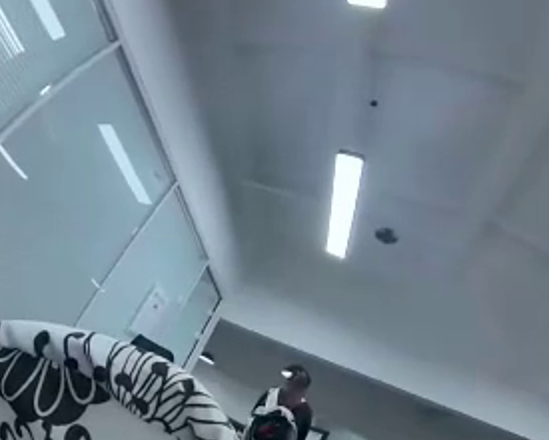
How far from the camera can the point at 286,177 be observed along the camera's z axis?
3542mm

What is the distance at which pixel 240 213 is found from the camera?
353.0 centimetres

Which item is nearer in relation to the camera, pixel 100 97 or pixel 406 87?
pixel 100 97

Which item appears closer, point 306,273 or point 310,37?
point 310,37

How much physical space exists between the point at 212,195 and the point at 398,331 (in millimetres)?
2644

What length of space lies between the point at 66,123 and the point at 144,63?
26.53 inches

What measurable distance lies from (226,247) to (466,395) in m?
3.277

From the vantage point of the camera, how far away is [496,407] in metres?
2.748

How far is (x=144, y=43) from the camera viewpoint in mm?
1691

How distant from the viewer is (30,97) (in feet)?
3.610

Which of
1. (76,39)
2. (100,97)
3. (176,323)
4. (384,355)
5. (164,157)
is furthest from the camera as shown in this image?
(384,355)

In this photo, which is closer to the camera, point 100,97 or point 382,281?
point 100,97

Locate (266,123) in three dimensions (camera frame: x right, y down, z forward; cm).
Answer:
(-6.6, -97.4, 310.4)

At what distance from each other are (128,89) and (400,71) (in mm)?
1957

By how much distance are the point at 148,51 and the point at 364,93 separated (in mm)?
1699

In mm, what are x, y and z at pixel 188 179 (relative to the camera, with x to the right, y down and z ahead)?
(-687, -351, 2447)

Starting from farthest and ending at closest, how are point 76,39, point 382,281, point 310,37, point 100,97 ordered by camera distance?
point 382,281 → point 310,37 → point 100,97 → point 76,39

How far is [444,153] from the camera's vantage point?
2662 mm

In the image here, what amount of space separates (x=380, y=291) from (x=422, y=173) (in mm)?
1586

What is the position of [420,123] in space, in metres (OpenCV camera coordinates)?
(1.233, -0.853, 2.572)

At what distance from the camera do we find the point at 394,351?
325.3 cm

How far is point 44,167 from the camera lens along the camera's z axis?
1230 millimetres

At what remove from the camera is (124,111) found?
1.666 metres
